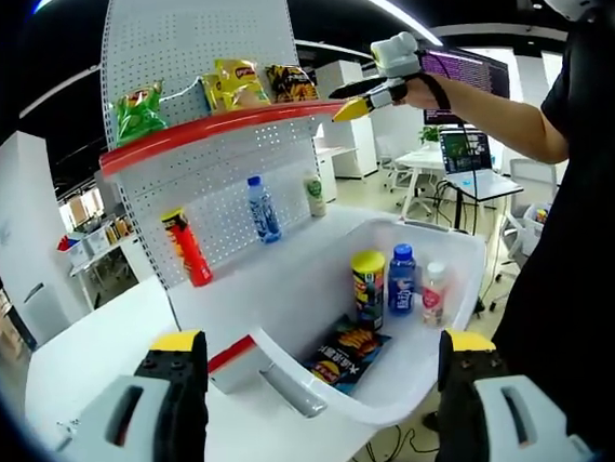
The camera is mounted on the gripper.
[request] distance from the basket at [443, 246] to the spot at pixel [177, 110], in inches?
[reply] about 30.4 in
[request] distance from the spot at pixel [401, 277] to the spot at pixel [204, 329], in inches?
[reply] about 17.2 in
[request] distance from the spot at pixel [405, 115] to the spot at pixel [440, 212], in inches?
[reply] about 109.9 in
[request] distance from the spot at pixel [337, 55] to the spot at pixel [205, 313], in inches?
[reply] about 198.2 in
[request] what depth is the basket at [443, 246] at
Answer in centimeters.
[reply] about 43.5 cm
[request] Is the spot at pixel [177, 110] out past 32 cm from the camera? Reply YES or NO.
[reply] YES
